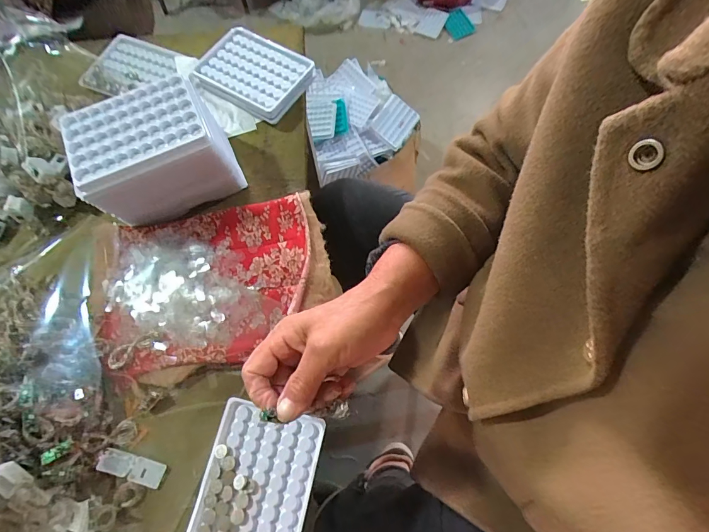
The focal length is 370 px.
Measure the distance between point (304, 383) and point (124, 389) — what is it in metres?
0.208

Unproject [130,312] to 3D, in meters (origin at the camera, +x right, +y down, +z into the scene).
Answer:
(-0.219, 0.046, 0.364)

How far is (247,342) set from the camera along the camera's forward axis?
35.7 centimetres

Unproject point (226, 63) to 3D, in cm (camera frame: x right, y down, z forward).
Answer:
(-15.9, -25.2, 46.5)

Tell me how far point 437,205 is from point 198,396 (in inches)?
11.13

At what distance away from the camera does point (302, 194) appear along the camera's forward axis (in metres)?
0.403

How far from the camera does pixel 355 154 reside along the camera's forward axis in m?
0.902

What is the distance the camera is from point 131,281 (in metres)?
0.372

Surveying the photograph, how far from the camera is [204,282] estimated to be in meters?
0.375

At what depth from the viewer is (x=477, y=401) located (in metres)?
0.256

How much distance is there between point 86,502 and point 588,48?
478 millimetres

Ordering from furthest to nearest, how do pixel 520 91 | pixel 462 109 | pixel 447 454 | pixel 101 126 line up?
pixel 462 109
pixel 447 454
pixel 101 126
pixel 520 91

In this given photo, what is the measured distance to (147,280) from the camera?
1.220 feet

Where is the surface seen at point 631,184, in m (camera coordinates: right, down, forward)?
(0.106, -0.031, 0.143)

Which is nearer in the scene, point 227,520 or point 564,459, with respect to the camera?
point 564,459

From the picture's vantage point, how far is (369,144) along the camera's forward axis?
93.1 centimetres

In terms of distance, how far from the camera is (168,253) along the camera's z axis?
1.252ft

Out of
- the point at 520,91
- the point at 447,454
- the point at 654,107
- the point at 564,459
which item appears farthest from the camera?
the point at 447,454

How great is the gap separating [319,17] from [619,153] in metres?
1.591

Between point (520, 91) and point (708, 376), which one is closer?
point (708, 376)

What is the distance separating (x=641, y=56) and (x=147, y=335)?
0.412 m

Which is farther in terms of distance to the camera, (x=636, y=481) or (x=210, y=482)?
(x=210, y=482)

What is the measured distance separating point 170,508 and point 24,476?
112 millimetres
